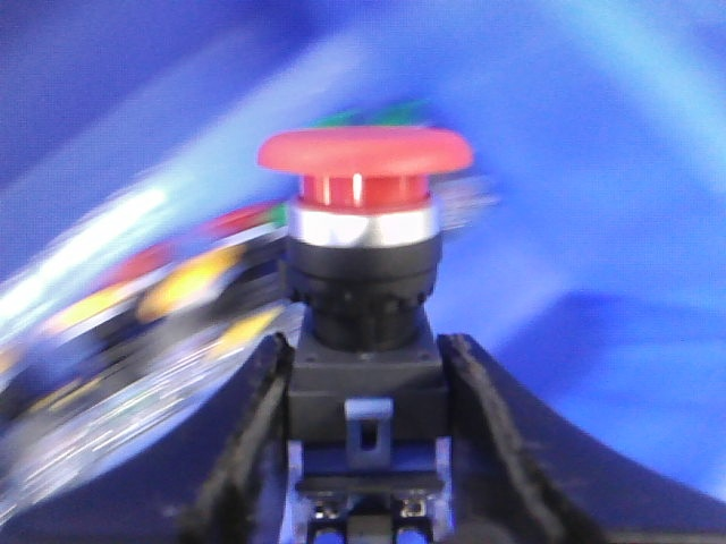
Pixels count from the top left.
Prompt: Guess how far the surface at (439, 260) is from the lens.
Response: 10.6 cm

Prompt: Can you tell if the surface at (371, 359) is more than 14 cm away from the camera? (Y/N)
Response: N

Prompt: How far away from the viewer does the surface at (159, 77) sit?
Response: 33.6 cm

Prompt: Tell me the distance from the viewpoint to the surface at (40, 120).
Response: 29.5 cm

Prompt: Given the surface at (280, 336) and the surface at (94, 357), return the one farther from the camera.
Response: the surface at (94, 357)

Prompt: From the viewpoint of this shot, is the surface at (708, 394) under 15 cm away? (Y/N)
Response: N

Prompt: Judging from the image, how far is the surface at (159, 77) from the surface at (708, 394)?
Response: 32.5 cm

